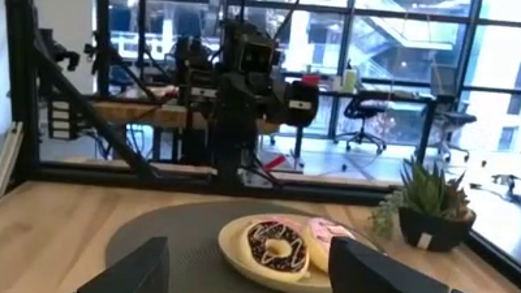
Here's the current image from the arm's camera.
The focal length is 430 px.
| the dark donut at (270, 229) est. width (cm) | 6.4 |
